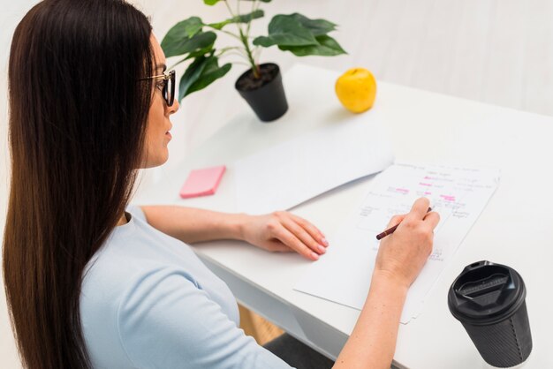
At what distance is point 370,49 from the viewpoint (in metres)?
2.87

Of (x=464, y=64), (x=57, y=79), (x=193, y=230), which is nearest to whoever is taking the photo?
(x=57, y=79)

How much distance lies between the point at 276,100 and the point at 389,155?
40cm

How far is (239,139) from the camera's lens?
157 cm

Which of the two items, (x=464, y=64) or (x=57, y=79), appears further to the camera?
(x=464, y=64)

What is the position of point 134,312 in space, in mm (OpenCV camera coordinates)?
(-190, 171, 790)

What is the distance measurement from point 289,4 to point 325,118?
2155 millimetres

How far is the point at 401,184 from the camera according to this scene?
1180mm

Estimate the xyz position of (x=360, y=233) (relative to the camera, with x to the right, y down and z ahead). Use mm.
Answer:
(160, 93, 1120)

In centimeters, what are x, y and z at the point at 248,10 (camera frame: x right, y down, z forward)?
(-17, -105, 354)

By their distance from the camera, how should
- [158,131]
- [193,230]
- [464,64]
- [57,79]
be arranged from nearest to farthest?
[57,79], [158,131], [193,230], [464,64]

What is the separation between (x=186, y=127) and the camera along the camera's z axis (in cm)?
290

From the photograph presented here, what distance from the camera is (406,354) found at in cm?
88

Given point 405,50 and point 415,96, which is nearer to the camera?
point 415,96

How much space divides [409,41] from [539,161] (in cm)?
184

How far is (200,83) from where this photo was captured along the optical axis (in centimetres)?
147

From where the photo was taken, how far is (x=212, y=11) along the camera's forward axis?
10.8 ft

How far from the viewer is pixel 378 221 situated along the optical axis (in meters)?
1.12

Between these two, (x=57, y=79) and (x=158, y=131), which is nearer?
(x=57, y=79)

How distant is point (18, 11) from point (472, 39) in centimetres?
192

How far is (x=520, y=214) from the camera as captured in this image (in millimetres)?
1025

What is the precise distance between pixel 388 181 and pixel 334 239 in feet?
0.58

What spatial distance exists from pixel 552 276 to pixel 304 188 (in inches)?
21.6
